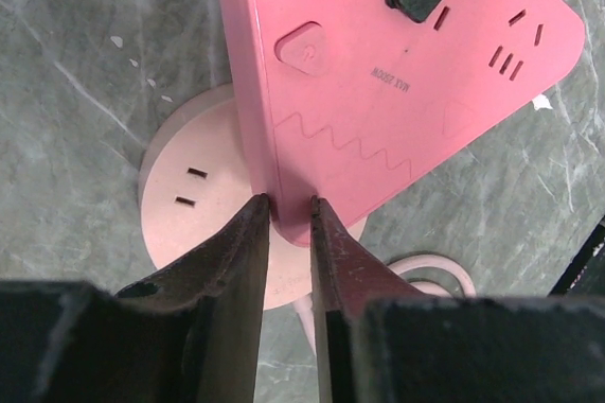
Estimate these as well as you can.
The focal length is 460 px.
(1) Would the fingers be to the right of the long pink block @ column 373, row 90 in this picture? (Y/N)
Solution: N.
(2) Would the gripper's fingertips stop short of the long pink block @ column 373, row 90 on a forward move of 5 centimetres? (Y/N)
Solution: N.
